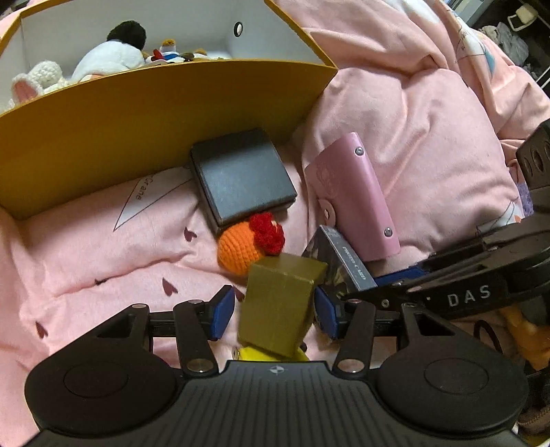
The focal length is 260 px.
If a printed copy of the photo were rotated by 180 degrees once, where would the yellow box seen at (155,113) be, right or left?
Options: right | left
right
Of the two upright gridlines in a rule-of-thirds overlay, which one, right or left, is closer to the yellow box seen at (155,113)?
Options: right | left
left
